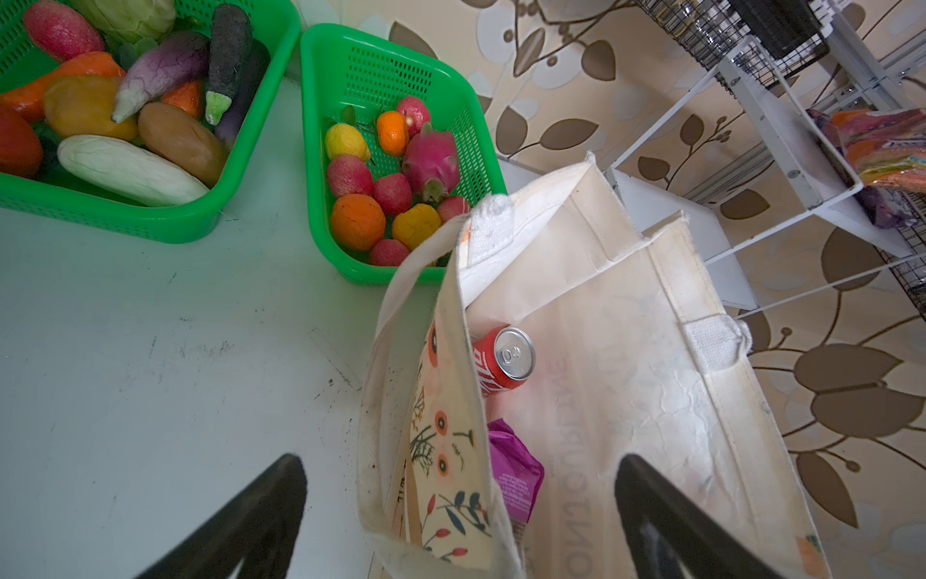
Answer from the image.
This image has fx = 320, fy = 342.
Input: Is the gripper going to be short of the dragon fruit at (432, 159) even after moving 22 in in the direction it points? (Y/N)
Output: N.
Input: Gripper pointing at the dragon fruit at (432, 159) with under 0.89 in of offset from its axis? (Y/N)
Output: N.
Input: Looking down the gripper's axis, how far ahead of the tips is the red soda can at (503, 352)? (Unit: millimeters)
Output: Approx. 211 mm.
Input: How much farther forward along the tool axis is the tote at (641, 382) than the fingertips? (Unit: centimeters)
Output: Looks like 15.1 cm.
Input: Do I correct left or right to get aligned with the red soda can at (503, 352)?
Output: From what I can see, right.
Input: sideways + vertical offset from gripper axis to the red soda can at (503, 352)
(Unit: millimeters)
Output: It's 46 mm right and 118 mm down in the gripper's frame.
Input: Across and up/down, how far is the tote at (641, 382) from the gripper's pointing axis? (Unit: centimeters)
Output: To center the tote at (641, 382) on the tool axis, the gripper moves 15.6 cm right and 10.3 cm down.
